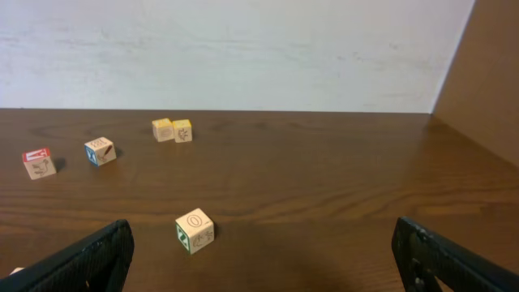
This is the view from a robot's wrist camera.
- Say whether the arm needs to shift left or right to align with the red-edged block seen at (x=38, y=163).
[A] right
[B] left
- B
- What's the range from the camera to the red-edged block seen at (x=38, y=163)?
[A] 110.9 centimeters
[B] 63.2 centimeters
[C] 194.7 centimeters
[D] 36.0 centimeters
- D
